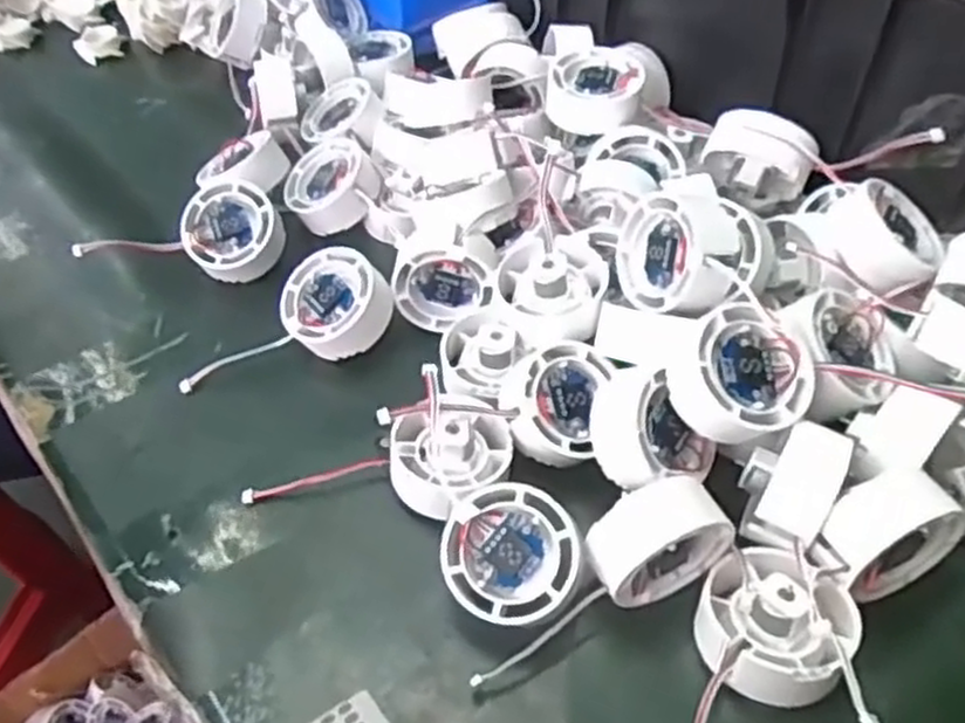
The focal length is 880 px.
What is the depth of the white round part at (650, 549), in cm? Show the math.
Edge pixels: (597, 577), (716, 502)
True size: about 5.6 cm
Size in the image = sqrt((716 - 597)^2 + (577 - 502)^2) = 141 px
Depth = focal length * true size / size in the image = 880 * 5.6 / 141 = 35.0 cm
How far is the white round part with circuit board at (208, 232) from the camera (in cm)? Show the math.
Edge pixels: (76, 256), (248, 182)
True size: about 10.9 cm
Size in the image = sqrt((248 - 76)^2 + (256 - 182)^2) = 187 px
Depth = focal length * true size / size in the image = 880 * 10.9 / 187 = 51.3 cm
